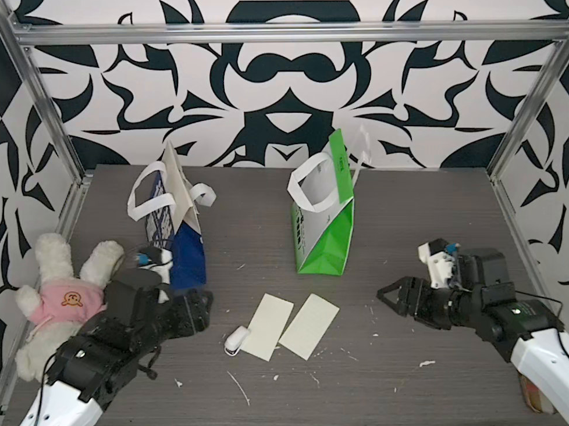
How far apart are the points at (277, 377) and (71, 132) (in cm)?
81.2
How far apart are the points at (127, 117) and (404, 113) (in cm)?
71.3
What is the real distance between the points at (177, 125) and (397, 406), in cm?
83.5
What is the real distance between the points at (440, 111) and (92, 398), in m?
1.020
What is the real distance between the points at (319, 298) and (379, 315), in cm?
13.4
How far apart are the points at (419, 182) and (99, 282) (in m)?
0.881
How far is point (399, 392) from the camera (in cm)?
85.4
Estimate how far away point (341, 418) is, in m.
0.829
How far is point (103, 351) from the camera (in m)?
0.528
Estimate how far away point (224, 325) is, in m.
0.946
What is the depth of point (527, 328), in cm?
55.6
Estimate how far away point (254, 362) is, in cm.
89.6
